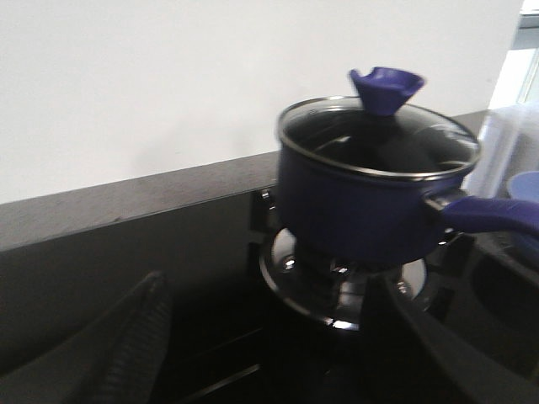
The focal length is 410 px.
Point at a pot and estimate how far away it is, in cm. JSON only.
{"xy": [373, 167], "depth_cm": 29.1}
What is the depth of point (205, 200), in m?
0.515
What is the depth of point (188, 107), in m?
0.543
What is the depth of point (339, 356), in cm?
33.0
